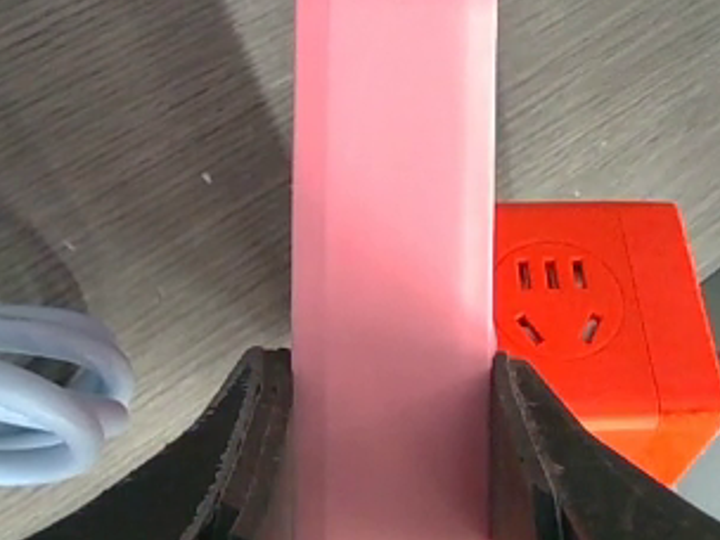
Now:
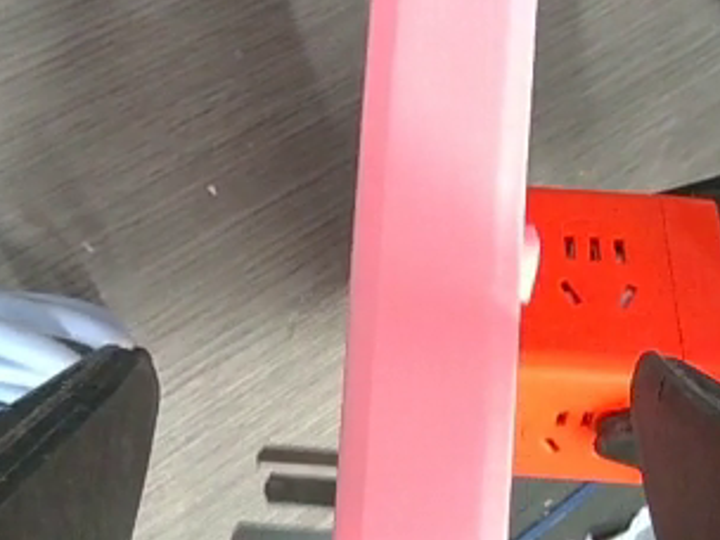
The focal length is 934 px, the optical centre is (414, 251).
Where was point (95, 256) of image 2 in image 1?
[78, 255]
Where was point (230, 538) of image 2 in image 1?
hidden
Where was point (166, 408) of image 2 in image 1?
[158, 408]
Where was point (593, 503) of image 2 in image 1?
hidden
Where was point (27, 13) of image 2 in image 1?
out of view
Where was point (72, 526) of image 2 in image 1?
on the gripper
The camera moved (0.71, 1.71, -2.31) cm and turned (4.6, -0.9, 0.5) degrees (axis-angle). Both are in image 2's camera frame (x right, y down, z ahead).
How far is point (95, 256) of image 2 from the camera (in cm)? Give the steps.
Same point in image 1: (78, 255)
Lens distortion: small
Corrected for the turn = (78, 255) rotated by (-4.6, 0.9, -0.5) degrees = (94, 333)
Disparity in y = 333 - 256 = 77 px
Pixels from centre = 333 - 251 = 82 px
Depth = (focal length · move down - pixels from centre · move ahead) / disparity = (934 · 1.71 - 82 · (-2.31)) / 77 = (1597.14 - (-189.42)) / 77 = 1786.56 / 77 = 23.2 cm
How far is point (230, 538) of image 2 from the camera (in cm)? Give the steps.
Same point in image 1: hidden, so can't triangulate
Depth by eye ≈ 30.2 cm
